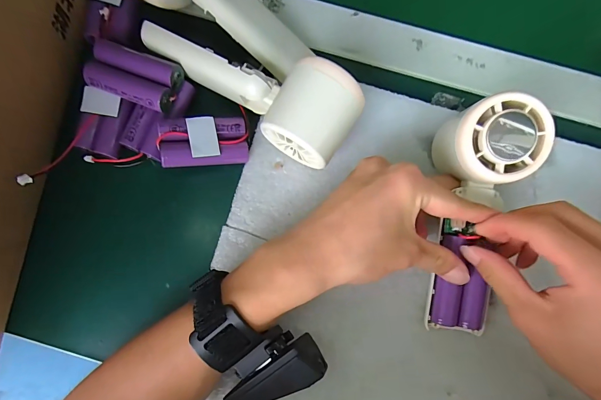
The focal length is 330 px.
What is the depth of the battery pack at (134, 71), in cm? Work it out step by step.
Opposite edges: (84, 64), (175, 97)
True size ≈ 7.2 cm
Apparent size = √((175 − 84)² + (97 − 64)²) = 97 px
Distance = focal length × true size ÷ apparent size = 330 × 7.2 ÷ 97 = 24.5 cm
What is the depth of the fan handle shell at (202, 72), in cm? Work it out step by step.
Opposite edges: (140, 31), (273, 100)
True size ≈ 10.6 cm
Apparent size = √((273 − 140)² + (100 − 31)²) = 150 px
Distance = focal length × true size ÷ apparent size = 330 × 10.6 ÷ 150 = 23.3 cm
